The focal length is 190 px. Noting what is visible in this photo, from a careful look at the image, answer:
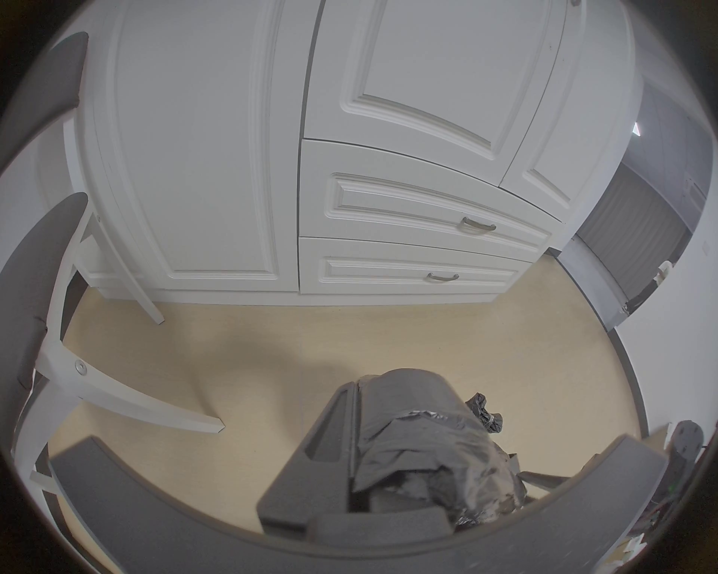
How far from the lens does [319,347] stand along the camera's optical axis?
0.505 meters

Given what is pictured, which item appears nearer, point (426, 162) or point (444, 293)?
point (426, 162)

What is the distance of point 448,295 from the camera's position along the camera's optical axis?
0.653m

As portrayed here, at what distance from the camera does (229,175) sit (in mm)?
253

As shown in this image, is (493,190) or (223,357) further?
(223,357)

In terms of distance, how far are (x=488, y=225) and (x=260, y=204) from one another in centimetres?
50.1

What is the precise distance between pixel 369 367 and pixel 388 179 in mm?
443

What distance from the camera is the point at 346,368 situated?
481 mm

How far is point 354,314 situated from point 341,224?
30.9 cm

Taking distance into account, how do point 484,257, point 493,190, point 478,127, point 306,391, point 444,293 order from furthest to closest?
point 444,293 > point 484,257 > point 306,391 > point 493,190 > point 478,127

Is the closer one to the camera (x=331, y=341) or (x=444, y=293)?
(x=331, y=341)

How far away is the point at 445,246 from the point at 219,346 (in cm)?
64.0

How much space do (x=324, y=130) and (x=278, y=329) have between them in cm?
47.6

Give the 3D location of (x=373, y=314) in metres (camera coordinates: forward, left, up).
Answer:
(0.610, -0.049, -0.085)

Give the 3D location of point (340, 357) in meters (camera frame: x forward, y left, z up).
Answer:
(0.498, 0.047, -0.186)

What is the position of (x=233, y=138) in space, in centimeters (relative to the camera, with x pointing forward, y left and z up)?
(21.1, 18.3, 22.0)

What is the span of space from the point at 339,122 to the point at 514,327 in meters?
0.955

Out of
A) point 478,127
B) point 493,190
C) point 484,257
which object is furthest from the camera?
point 484,257

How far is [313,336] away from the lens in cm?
52.0

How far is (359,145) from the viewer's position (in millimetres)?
258

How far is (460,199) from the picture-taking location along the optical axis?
350mm

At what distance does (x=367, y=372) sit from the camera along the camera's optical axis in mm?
486

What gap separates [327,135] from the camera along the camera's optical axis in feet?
0.783
